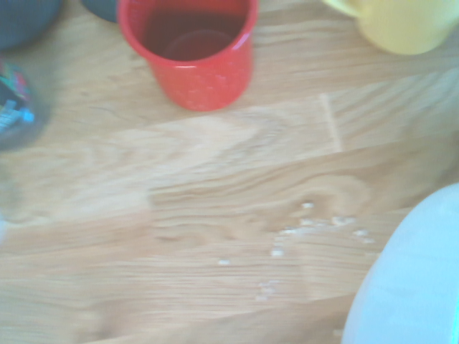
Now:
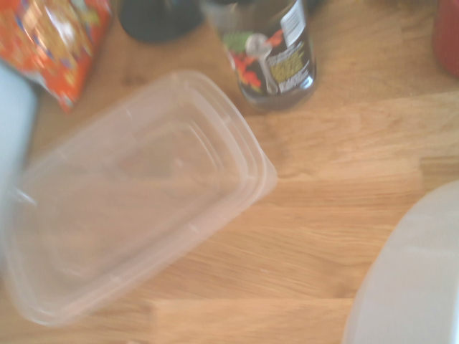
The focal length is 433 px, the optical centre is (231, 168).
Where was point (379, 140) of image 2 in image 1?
[112, 174]
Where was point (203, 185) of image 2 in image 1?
out of view
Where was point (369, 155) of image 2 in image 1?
[103, 191]
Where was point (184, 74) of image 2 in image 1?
out of view
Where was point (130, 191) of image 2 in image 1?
out of view
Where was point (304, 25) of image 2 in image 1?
out of view
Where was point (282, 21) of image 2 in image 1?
out of view
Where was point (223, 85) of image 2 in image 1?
out of view
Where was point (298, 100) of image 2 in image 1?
[25, 139]
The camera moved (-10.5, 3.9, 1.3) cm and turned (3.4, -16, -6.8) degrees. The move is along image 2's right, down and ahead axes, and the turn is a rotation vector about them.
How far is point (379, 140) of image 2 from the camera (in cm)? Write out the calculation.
Same point in image 1: (112, 174)
Lens distortion: small
Corrected for the turn = (112, 174) rotated by (-3.4, 16, 6.8) degrees = (234, 193)
Shift in x = 234 − 379 = -145 px
Pixels from centre = 234 − 231 = 3 px
Depth = (focal length × move right − pixels from centre × move ahead) / shift = (433 × (-10.5) − 3 × 1.3) / (-145) = (-4546.5 − 3.9) / (-145) = -4550.4 / (-145) = 31.4 cm
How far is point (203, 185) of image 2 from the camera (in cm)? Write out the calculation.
Same point in image 1: out of view, so can't triangulate
Depth by eye ≈ 34.5 cm
